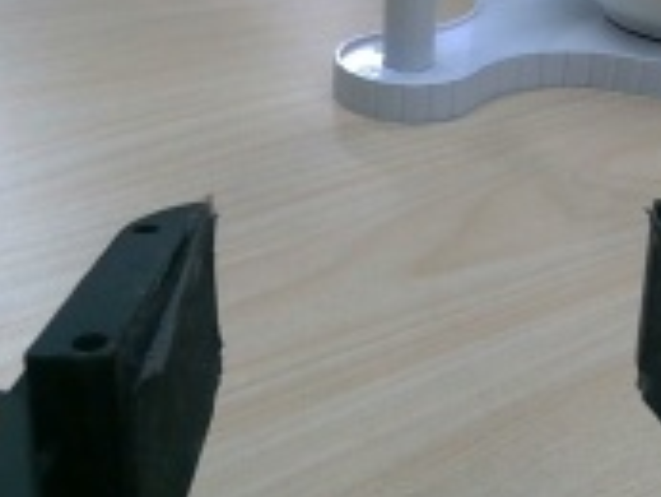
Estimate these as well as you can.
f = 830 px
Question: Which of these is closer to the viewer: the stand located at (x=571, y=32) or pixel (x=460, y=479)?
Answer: Pixel (x=460, y=479).

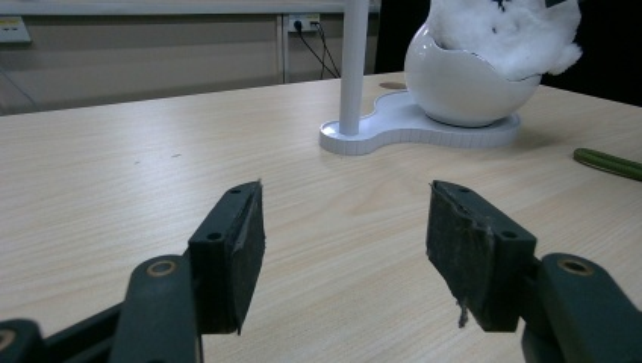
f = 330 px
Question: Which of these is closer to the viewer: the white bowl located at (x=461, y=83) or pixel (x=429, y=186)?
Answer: Pixel (x=429, y=186).

